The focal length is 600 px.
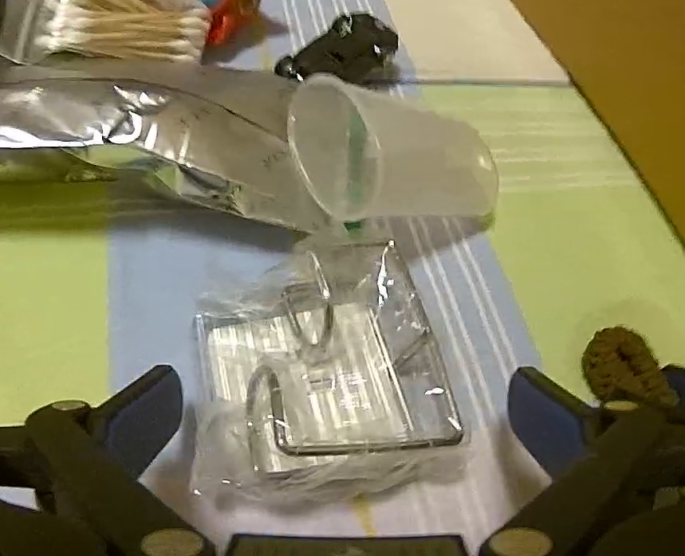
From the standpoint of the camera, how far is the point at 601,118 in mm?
293

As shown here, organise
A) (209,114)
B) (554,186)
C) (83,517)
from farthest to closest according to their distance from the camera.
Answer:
(554,186) → (209,114) → (83,517)

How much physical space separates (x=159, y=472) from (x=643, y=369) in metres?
0.163

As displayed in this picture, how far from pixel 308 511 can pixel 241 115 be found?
13.1 centimetres

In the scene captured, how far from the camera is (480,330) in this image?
0.210 m

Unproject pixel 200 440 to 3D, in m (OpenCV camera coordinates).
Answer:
(-0.043, 0.050, 0.172)

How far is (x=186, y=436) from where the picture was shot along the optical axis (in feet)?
0.563

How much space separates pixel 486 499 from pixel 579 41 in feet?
0.811

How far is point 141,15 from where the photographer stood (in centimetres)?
22.2

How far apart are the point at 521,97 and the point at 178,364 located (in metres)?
0.218

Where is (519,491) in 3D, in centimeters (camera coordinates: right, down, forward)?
(5.6, 6.9, 17.7)

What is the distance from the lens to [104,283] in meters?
0.196

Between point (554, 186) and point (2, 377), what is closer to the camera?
point (2, 377)

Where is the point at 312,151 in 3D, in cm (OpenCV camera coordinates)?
(-1.1, -4.4, 20.2)

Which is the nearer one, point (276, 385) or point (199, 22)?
point (276, 385)

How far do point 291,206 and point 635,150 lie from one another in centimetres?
18.5

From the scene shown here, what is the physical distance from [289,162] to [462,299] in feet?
0.262

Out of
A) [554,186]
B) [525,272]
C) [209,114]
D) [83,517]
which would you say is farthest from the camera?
[554,186]

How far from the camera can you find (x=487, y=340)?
208mm

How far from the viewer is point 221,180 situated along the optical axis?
186 mm

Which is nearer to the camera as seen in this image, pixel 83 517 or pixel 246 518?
pixel 83 517

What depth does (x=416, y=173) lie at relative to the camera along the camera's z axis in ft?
0.660

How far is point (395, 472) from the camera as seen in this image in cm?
17.3
